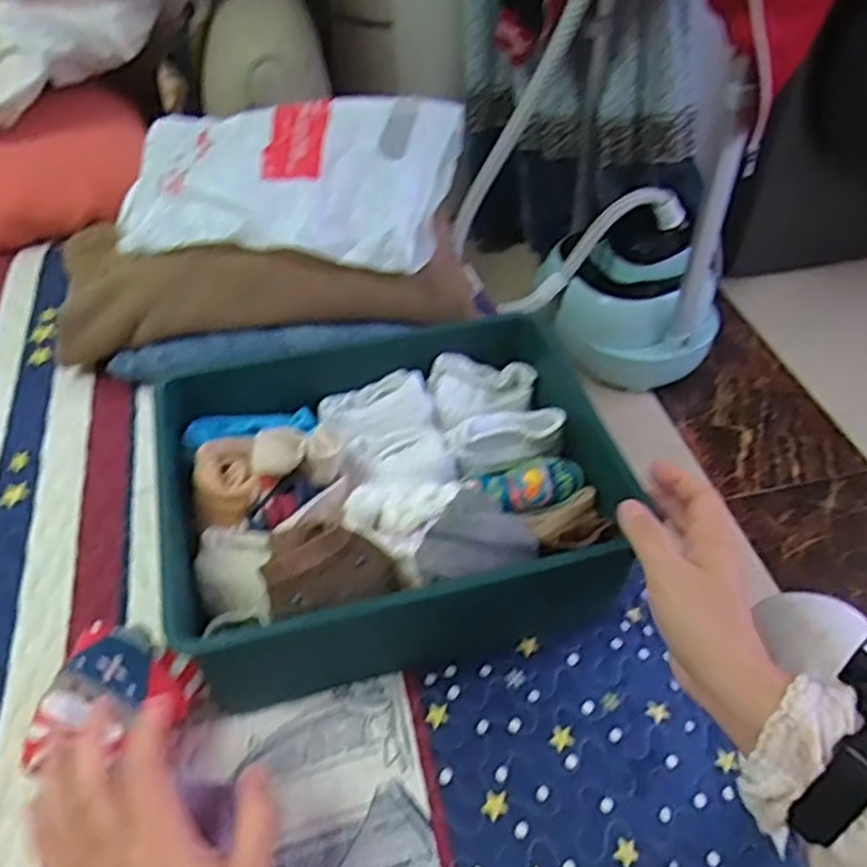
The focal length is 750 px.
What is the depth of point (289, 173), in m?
0.660
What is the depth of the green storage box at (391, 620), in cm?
54.9
